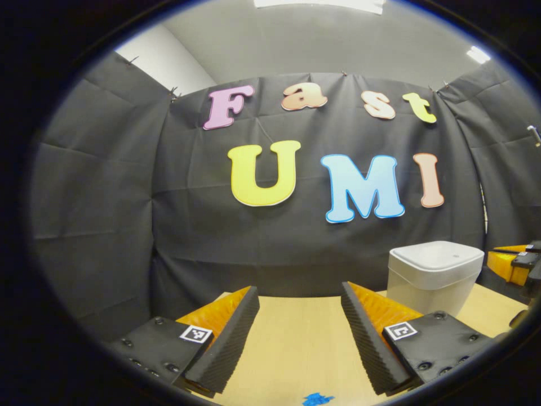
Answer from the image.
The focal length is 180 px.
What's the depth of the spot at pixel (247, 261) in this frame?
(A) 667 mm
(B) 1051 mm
(A) 667 mm
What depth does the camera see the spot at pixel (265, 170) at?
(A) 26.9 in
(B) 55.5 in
(A) 26.9 in
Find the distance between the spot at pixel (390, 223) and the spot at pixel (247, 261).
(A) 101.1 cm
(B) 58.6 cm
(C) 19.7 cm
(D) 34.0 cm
(B) 58.6 cm
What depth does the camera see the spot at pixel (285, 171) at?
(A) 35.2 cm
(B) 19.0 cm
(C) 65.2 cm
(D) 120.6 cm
(C) 65.2 cm
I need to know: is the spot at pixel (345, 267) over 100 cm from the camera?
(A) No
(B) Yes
(A) No
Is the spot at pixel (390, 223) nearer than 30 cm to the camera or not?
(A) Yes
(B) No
(B) No
